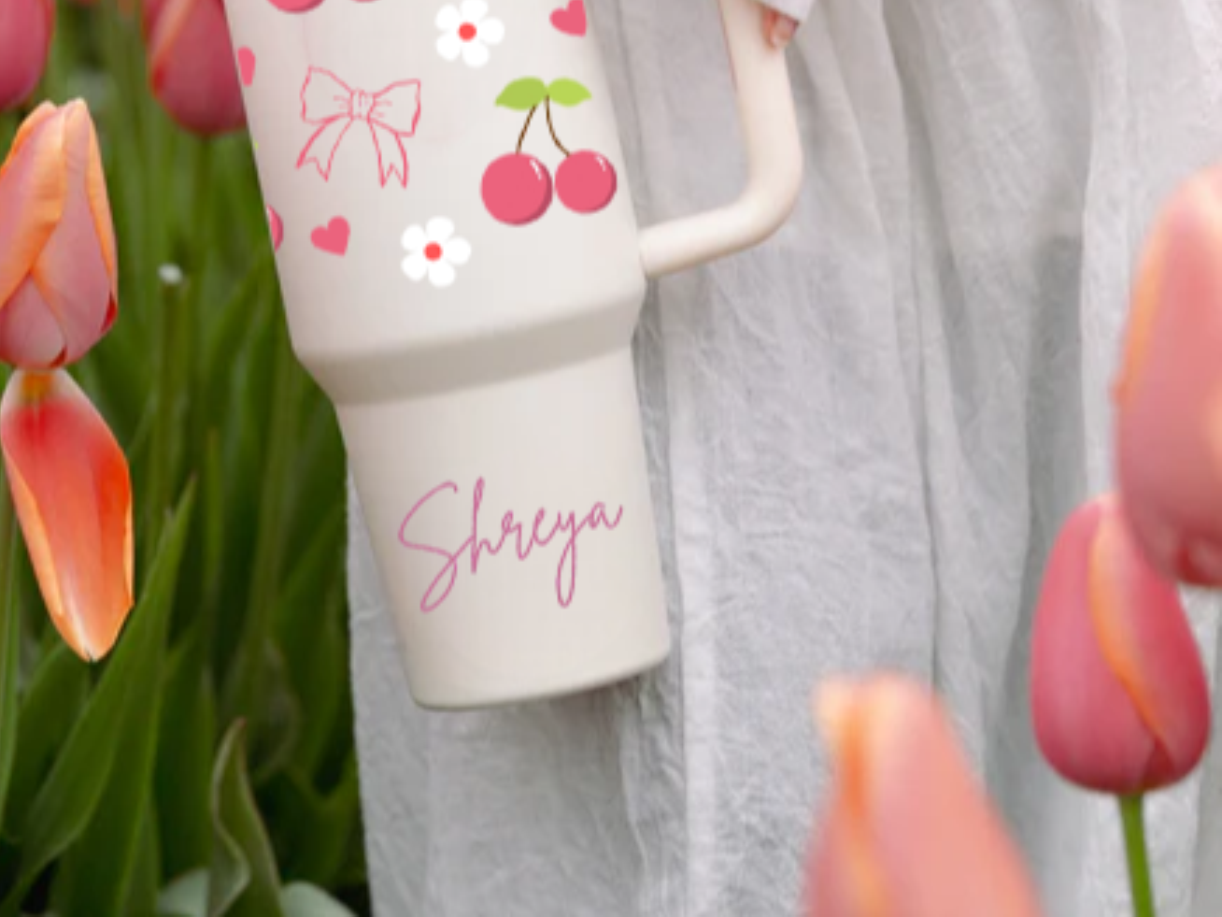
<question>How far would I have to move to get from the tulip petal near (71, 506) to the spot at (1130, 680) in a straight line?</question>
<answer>Around 30.6 centimetres</answer>
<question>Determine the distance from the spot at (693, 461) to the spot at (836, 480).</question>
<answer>Around 4.3 centimetres</answer>
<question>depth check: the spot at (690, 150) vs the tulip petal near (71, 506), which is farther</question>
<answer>The spot at (690, 150)</answer>
